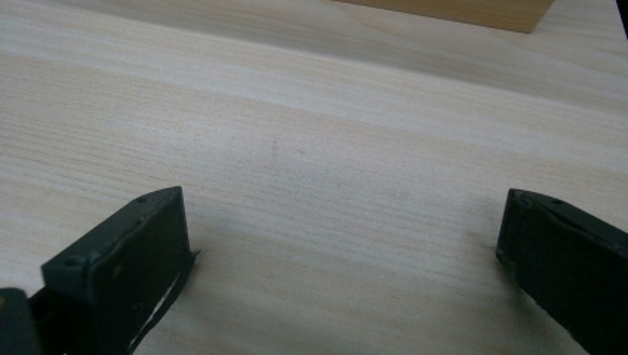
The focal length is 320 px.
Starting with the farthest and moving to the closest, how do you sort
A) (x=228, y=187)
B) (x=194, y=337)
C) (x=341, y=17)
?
(x=341, y=17), (x=228, y=187), (x=194, y=337)

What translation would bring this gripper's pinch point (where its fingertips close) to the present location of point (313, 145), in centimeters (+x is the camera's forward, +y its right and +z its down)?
(0.3, -0.9, -1.8)

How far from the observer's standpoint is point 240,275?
0.313 feet

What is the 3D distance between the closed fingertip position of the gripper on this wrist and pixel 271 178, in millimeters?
24

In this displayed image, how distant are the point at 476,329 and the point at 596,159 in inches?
3.03

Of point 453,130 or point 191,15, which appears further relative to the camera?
point 191,15

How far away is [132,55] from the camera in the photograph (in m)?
0.136

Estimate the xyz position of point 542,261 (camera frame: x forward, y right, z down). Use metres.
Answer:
(0.072, 0.052, 0.019)

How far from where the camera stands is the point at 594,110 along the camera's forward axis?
122 mm

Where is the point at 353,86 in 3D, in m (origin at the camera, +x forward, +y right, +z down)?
(0.128, 0.016, -0.036)

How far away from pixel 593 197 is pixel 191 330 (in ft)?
0.435

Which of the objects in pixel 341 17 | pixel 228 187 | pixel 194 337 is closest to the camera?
pixel 194 337

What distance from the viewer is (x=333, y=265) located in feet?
0.316

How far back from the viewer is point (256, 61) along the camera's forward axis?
134 millimetres

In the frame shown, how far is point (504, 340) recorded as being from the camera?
87 millimetres

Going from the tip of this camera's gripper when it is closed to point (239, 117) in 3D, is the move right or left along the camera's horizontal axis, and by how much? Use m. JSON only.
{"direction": "left", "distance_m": 0.037}

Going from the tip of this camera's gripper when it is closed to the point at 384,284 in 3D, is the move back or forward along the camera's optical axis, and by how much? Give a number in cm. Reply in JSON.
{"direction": "back", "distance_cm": 1.9}

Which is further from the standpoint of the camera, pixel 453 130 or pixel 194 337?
pixel 453 130

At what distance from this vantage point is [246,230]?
102mm

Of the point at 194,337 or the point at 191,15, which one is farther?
the point at 191,15

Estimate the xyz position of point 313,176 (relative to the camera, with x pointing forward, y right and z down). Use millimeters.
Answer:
(110, 0, 0)

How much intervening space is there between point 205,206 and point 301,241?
0.034 meters

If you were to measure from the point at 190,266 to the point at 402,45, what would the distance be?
0.394 ft

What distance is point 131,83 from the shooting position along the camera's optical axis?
0.129 m

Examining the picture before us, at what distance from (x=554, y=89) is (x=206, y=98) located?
13.8 centimetres

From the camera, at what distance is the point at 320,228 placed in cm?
10.2
